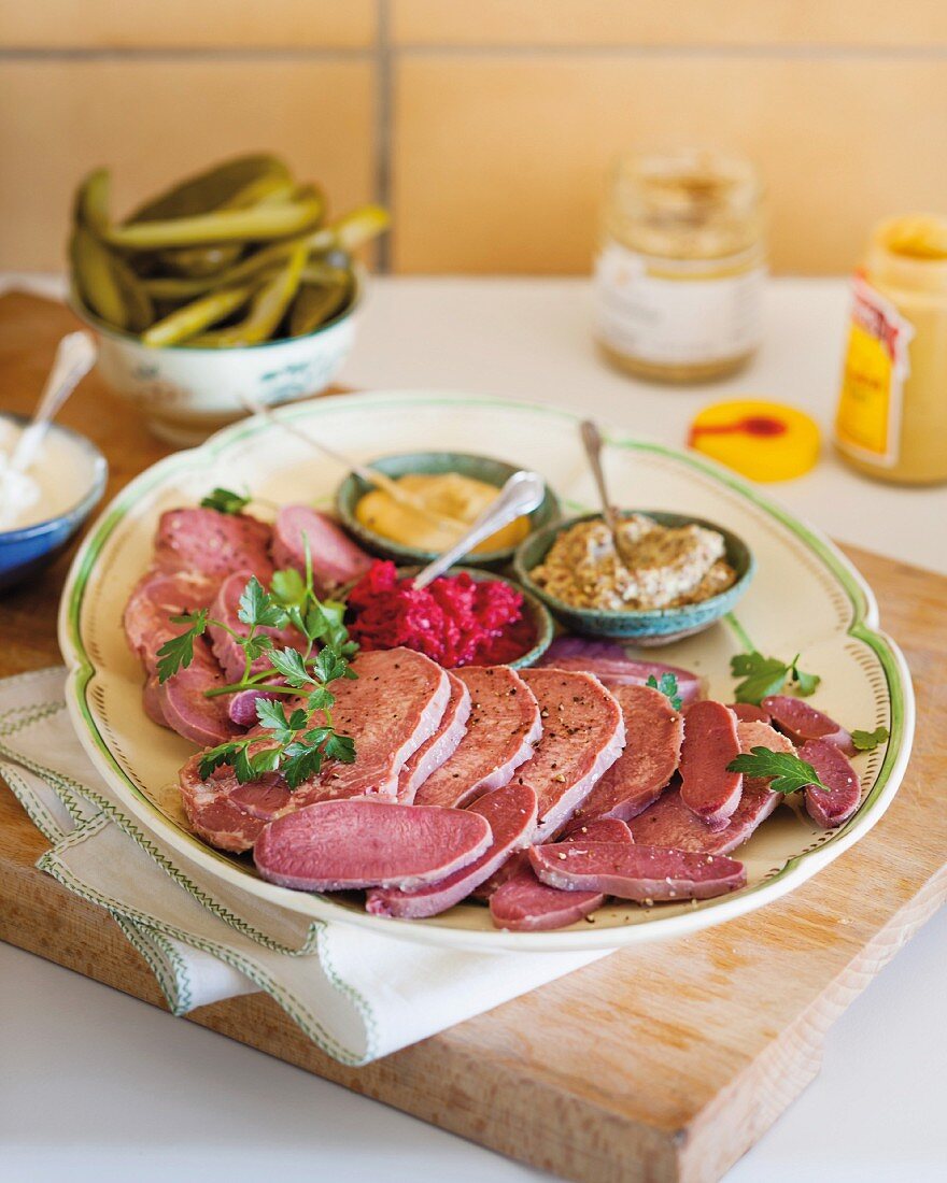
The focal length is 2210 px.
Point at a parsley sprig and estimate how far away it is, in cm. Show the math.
Pixel: (279, 675)
Edge pixels: (291, 787), (305, 539)
Apparent size = sqrt((305 - 291)**2 + (787 - 539)**2) = 248 px
Physical size ~ 10.0 cm
Distance from the camera = focal length * physical size / apparent size = 2210 * 10.0 / 248 = 89.1 cm
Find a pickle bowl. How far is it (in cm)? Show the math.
Pixel: (217, 371)
Edge pixels: (107, 383), (345, 357)
Apparent size = sqrt((345 - 107)**2 + (383 - 357)**2) = 239 px
Physical size ~ 12.3 cm
Distance from the camera = focal length * physical size / apparent size = 2210 * 12.3 / 239 = 113.7 cm
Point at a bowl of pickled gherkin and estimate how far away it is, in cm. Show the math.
Pixel: (220, 291)
Edge pixels: (84, 319), (385, 227)
Apparent size = sqrt((385 - 84)**2 + (319 - 227)**2) = 315 px
Physical size ~ 16.5 cm
Distance from the camera = focal length * physical size / apparent size = 2210 * 16.5 / 315 = 115.8 cm
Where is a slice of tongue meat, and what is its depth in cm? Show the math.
Pixel: (357, 713)
Edge pixels: (197, 831), (446, 678)
Apparent size = sqrt((446 - 197)**2 + (831 - 678)**2) = 292 px
Physical size ~ 11.3 cm
Distance from the camera = focal length * physical size / apparent size = 2210 * 11.3 / 292 = 85.5 cm
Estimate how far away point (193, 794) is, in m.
0.85
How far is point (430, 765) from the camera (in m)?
0.85
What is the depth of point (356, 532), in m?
1.04
